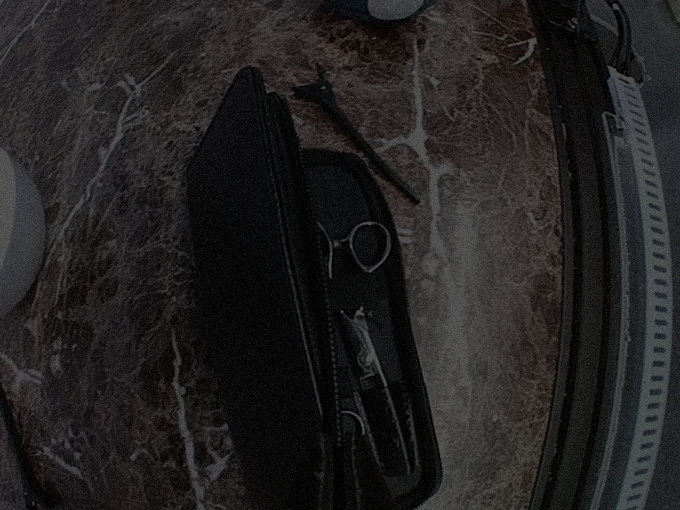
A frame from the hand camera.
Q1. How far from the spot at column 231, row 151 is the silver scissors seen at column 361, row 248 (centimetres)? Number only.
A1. 9.6

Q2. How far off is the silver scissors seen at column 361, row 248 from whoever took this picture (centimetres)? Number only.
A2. 20.7

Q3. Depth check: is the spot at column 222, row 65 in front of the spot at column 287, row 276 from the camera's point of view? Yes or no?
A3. No

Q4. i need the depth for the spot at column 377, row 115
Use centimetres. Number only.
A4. 23.5

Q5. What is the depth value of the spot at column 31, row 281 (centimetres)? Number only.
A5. 17.8

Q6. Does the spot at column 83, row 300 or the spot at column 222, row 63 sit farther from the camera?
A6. spot at column 222, row 63

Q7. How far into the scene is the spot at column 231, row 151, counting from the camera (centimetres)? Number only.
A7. 14.1

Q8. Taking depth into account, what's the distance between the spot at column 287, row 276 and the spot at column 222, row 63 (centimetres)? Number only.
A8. 21.7

